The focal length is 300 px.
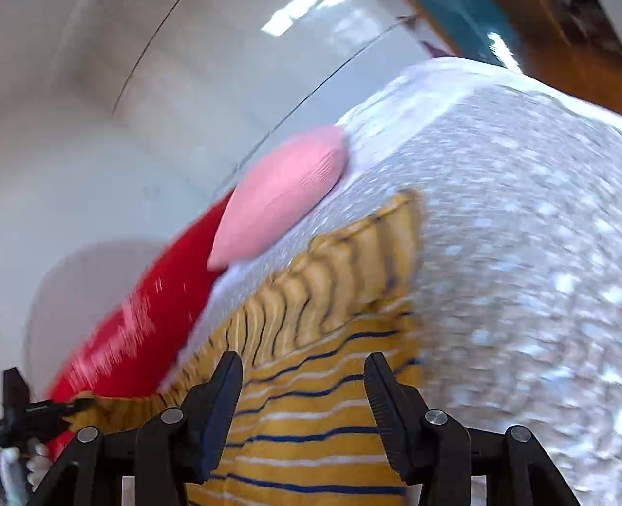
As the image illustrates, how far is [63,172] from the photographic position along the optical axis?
1517 mm

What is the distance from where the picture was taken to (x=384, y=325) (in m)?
0.219

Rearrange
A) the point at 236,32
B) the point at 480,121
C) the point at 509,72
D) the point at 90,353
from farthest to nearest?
the point at 236,32 → the point at 90,353 → the point at 509,72 → the point at 480,121

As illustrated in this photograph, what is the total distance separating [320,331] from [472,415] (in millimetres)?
167

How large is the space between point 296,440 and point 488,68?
72.8cm

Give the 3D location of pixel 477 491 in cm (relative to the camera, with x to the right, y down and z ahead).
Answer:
(7.7, 10.5, 8.7)

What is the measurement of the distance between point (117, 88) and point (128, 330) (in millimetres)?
2344

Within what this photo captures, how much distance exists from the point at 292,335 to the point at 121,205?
2015 mm

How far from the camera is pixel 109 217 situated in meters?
1.671

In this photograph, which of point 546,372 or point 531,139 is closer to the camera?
point 546,372

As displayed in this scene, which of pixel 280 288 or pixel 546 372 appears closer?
pixel 546 372

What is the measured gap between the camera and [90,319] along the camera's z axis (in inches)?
50.77

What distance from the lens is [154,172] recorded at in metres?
2.134

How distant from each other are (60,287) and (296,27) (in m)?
2.132

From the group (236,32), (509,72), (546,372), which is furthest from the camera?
(236,32)

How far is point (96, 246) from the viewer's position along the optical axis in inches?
59.31

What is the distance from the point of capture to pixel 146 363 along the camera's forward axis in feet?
2.009

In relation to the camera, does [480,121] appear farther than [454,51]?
No

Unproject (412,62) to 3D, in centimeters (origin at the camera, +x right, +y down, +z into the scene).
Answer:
(67.7, -128.4, 162.9)

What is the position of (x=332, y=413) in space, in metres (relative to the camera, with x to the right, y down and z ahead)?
(0.015, 0.108, 0.182)

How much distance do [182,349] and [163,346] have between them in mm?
62

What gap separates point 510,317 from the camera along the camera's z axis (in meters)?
0.143

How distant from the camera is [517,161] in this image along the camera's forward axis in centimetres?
21.8
